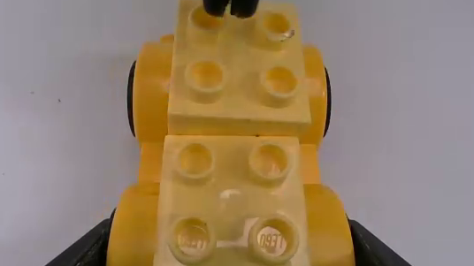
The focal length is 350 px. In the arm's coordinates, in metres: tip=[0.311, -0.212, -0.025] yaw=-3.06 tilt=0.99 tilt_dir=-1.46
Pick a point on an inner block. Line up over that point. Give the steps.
Inner block: at (233, 196)
Where the gripper would land: (226, 240)
Error right in the image ≈ 0.003 m
Error up in the image ≈ 0.004 m
Image right, in the arm's axes = (cos(yaw), sin(yaw)) = (cos(-3.06), sin(-3.06)) = (-0.997, -0.082)
Image up, in the arm's axes = (-sin(yaw), cos(yaw)) = (0.082, -0.997)
Move = error right · image right + error up · image up = 0.003 · (-0.997, -0.082) + 0.004 · (0.082, -0.997) = (-0.003, -0.004) m
Target = tip + move = (0.311, -0.212) + (-0.003, -0.004) = (0.308, -0.216) m
Distance to move = √((-0.003)² + (-0.004)²) = 0.005 m
Lined up before moving (within 0.02 m)? 0.005 < 0.02, so yes
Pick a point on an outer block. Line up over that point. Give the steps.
Outer block: at (239, 69)
Where the gripper would land: (226, 240)
Error right in the image ≈ 0.005 m
Error up in the image ≈ 0.034 m
Image right, in the arm's axes = (cos(yaw), sin(yaw)) = (cos(-3.06), sin(-3.06)) = (-0.997, -0.082)
Image up, in the arm's axes = (-sin(yaw), cos(yaw)) = (0.082, -0.997)
Move = error right · image right + error up · image up = 0.005 · (-0.997, -0.082) + 0.034 · (0.082, -0.997) = (-0.002, -0.034) m
Target = tip + move = (0.311, -0.212) + (-0.002, -0.034) = (0.309, -0.246) m
Distance to move = √((-0.002)² + (-0.034)²) = 0.034 m
Lined up before moving (within 0.02 m)? 0.034 ≥ 0.02, so no
